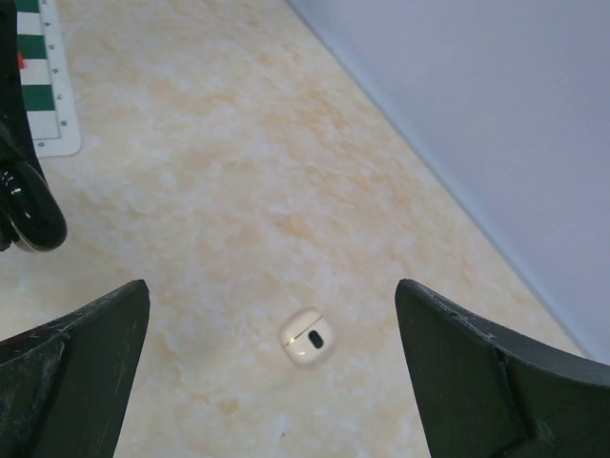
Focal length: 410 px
### Of the spot at [53, 275] and the spot at [39, 120], which lies nearer to the camera?
A) the spot at [53, 275]
B) the spot at [39, 120]
A

### I need to know: is the spot at [474, 409] over 0.04 m from the camera?
A) No
B) Yes
B

### How far from the camera would you say the spot at [333, 164] is?
A) 0.553 m
B) 0.359 m
A

### what's the real distance the spot at [287, 101] to the spot at [324, 294]
A) 0.277 m
B) 0.514 m
A

